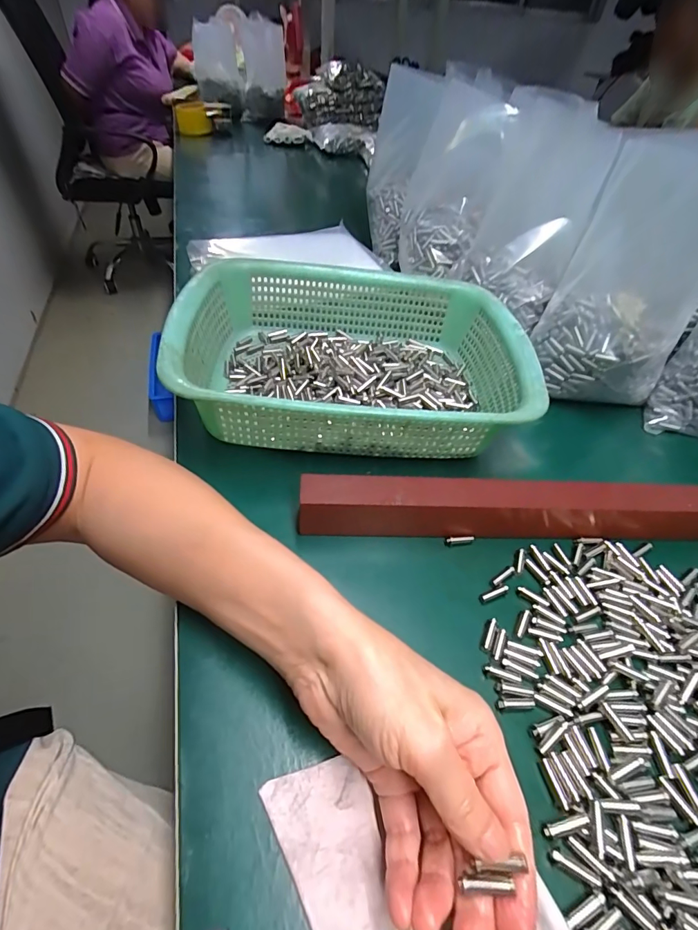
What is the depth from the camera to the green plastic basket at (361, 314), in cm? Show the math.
Edges: (157, 354), (550, 399)
Actual size parallel to the image plane ≈ 35.8 cm
Size in pixels = √((550 - 157)² + (399 - 354)²) = 396 px
Focal length ≈ 420 px
Distance from the camera = focal length × actual size / size in pixels = 420 × 35.8 / 396 = 38.0 cm
